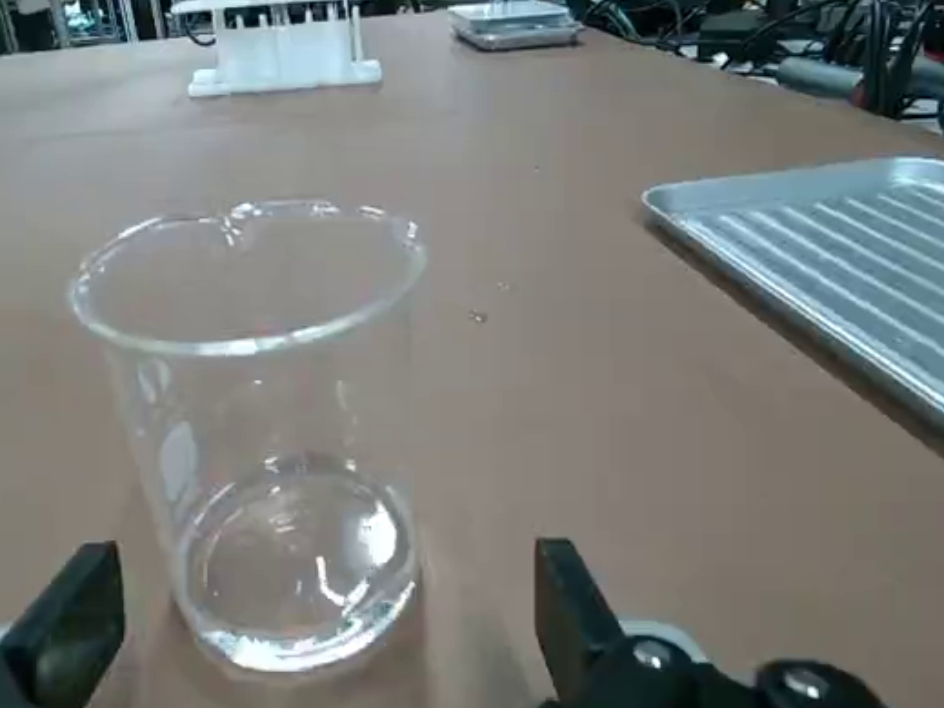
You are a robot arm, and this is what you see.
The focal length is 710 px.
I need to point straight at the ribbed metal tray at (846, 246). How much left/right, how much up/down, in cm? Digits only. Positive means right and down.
+24.6, -5.6
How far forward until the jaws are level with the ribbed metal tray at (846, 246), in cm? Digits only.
20.4
